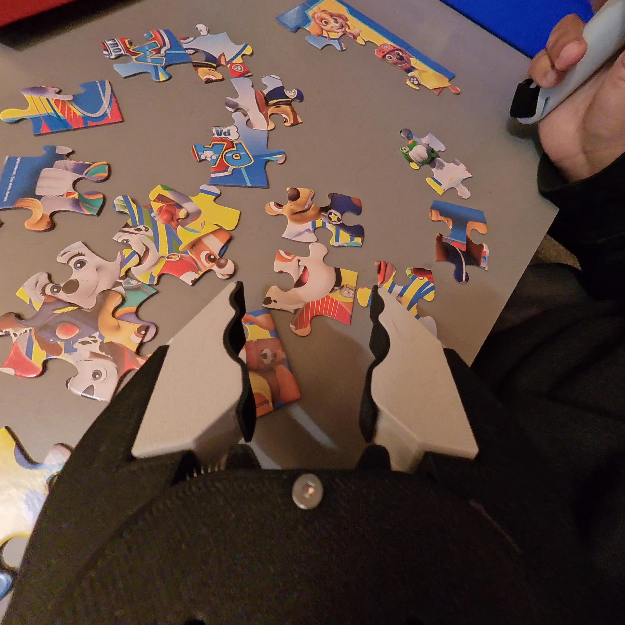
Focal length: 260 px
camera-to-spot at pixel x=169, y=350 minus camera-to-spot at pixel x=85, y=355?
-0.054 meters.
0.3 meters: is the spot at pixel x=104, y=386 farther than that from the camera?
Nope.
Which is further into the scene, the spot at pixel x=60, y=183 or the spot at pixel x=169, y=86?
The spot at pixel x=169, y=86.
